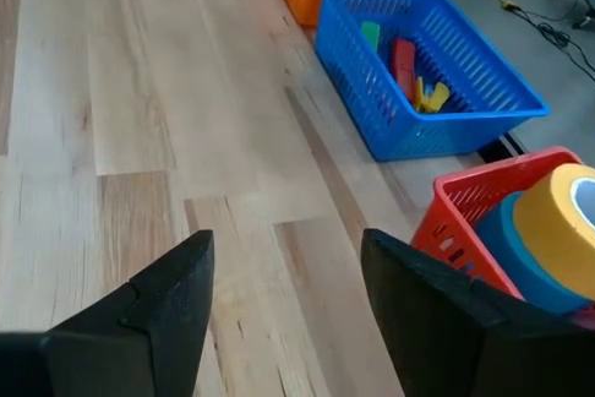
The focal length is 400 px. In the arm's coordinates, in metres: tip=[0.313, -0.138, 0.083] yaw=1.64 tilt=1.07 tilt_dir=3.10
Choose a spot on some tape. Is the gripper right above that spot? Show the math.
Tape: at (591, 232)
Where the gripper would land: (236, 348)
Error right in the image: about 0.139 m
Error up in the image: about 0.033 m
Image right, in the arm's axes = (cos(yaw), sin(yaw)) = (cos(1.64), sin(1.64)) = (-0.069, 0.998)
Image up, in the arm's axes = (-sin(yaw), cos(yaw)) = (-0.998, -0.069)
Move = error right * image right + error up * image up = 0.139 * (-0.069, 0.998) + 0.033 * (-0.998, -0.069) = (-0.043, 0.136) m
New position = tip + move = (0.313, -0.138) + (-0.043, 0.136) = (0.270, -0.002) m
Distance to move = sqrt((-0.043)^2 + 0.136^2) = 0.143 m
Lined up (within 0.02 m)? 0.143 >= 0.02, so no
